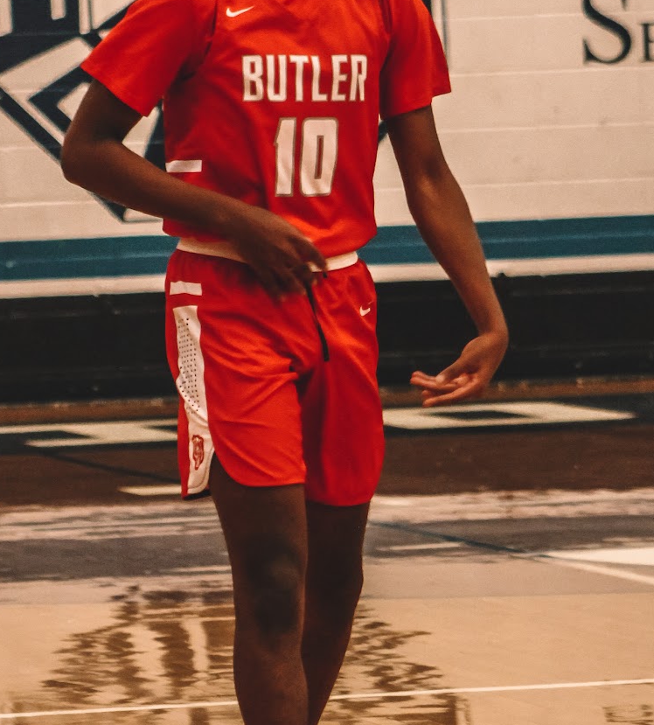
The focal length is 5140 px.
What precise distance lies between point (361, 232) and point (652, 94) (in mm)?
21199

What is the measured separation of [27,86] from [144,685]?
16.3 meters

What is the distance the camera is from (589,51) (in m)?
31.1

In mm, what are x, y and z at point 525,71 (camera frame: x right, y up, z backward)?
(1201, 1758, -31027)

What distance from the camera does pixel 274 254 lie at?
9.61 metres

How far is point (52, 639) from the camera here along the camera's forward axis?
15.8 meters

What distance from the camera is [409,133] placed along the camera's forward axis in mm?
10568

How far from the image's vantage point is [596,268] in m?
31.2

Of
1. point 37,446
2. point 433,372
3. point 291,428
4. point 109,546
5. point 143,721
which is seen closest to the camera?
point 291,428

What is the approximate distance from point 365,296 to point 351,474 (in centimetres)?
38

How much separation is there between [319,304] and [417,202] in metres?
0.68

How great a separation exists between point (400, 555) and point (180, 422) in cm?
872

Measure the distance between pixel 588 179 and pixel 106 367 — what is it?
125 inches

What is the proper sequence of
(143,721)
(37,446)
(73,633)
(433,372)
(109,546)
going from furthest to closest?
(433,372), (37,446), (109,546), (73,633), (143,721)

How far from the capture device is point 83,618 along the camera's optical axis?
16.6 m

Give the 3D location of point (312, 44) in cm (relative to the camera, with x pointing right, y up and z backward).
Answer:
(-3, 62, -999)

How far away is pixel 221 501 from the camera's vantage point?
9791 mm

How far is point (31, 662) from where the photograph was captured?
15.1 meters

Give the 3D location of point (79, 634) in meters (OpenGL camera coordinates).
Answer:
(-0.77, -0.85, -15.99)

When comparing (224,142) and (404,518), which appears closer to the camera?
(224,142)

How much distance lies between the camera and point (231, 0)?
9.95 metres

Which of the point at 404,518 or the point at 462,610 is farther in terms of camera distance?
the point at 404,518

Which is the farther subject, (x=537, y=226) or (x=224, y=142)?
(x=537, y=226)
